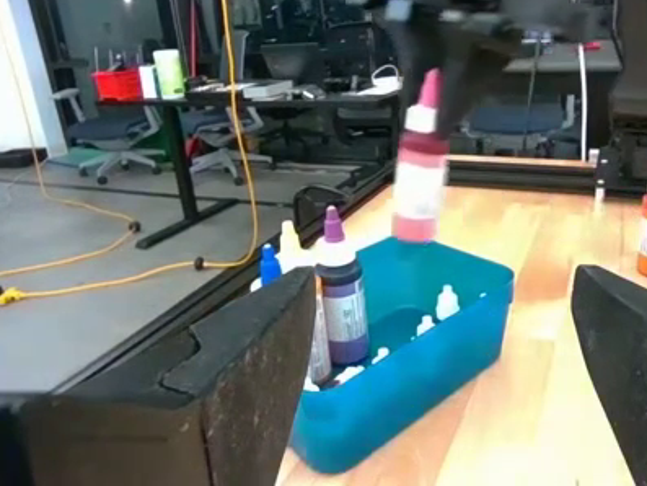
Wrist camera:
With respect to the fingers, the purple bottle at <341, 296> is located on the left.
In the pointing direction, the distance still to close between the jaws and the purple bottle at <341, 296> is 18.9 centimeters.
